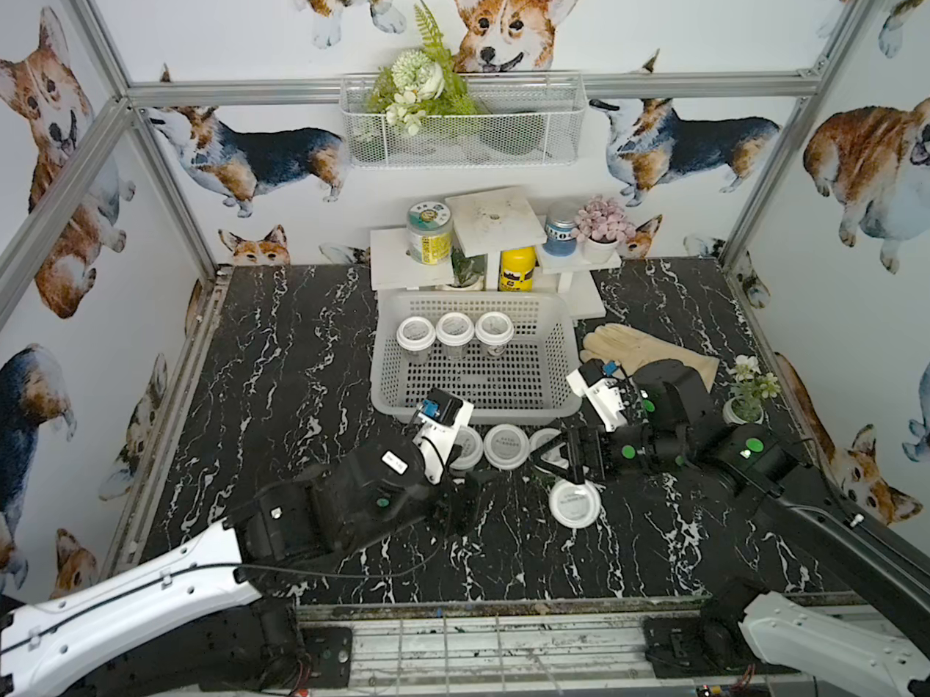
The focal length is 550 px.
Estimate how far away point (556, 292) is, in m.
1.168
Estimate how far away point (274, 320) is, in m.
1.149
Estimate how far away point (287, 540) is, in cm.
46.5
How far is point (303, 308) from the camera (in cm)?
117.0
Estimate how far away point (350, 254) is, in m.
1.257
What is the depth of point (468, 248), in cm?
94.8
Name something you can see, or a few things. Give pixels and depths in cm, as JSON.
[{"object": "small green plant under shelf", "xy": [467, 270], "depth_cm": 112.1}]
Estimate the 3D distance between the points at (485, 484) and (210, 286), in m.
0.919
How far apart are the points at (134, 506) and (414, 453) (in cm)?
70.5
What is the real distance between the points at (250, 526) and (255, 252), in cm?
87.8
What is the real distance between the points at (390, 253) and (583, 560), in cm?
61.5
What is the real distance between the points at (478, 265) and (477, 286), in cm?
5.0
